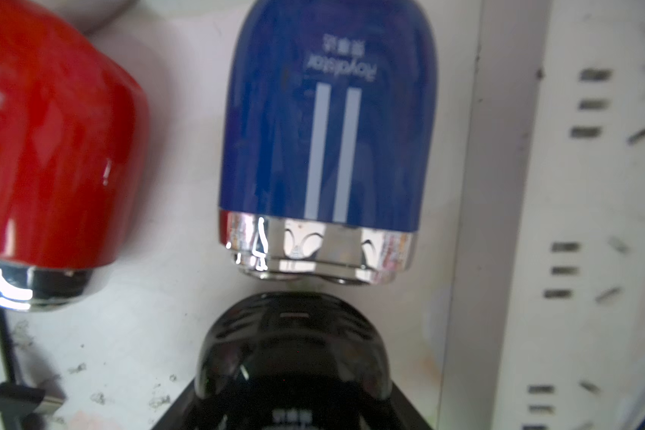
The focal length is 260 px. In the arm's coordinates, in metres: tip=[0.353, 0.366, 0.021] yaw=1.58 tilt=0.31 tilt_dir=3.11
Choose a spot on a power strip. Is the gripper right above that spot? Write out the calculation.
Power strip: at (584, 234)
Going straight down, the gripper lands at: (292, 373)
Gap right in the picture ≈ 0.080 m
Gap up in the picture ≈ 0.054 m
Picture right, in the arm's axes = (cos(yaw), sin(yaw)) = (cos(1.58), sin(1.58)) = (-0.009, 1.000)
Picture up, in the arm's axes = (-sin(yaw), cos(yaw)) = (-1.000, -0.009)
Move = gap right × picture right + gap up × picture up = 0.080 × (-0.009, 1.000) + 0.054 × (-1.000, -0.009) = (-0.055, 0.080) m
Target = tip + move = (0.353, 0.366) + (-0.055, 0.080) = (0.298, 0.446) m
Distance to move = √((-0.055)² + 0.080²) = 0.097 m
Lined up (within 0.02 m)? 0.097 ≥ 0.02, so no
